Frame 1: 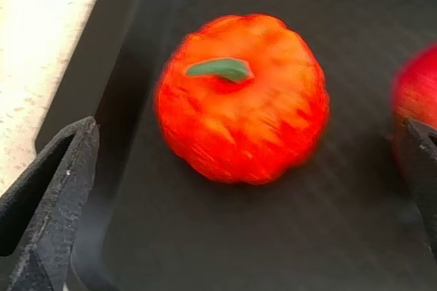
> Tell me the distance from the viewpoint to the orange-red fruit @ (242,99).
The range from the camera to the orange-red fruit @ (242,99) is 18.0 cm.
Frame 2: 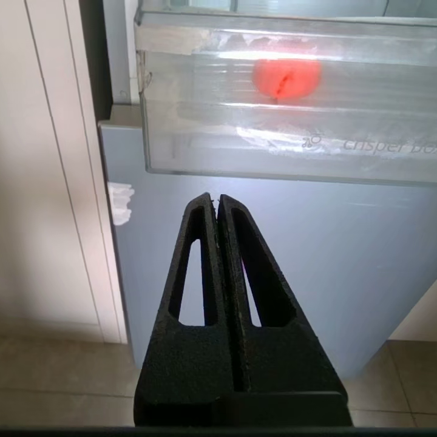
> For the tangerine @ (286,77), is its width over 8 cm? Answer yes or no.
no
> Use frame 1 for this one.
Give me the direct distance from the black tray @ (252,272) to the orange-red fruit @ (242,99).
As the crow flies, the black tray @ (252,272) to the orange-red fruit @ (242,99) is 8.6 cm.
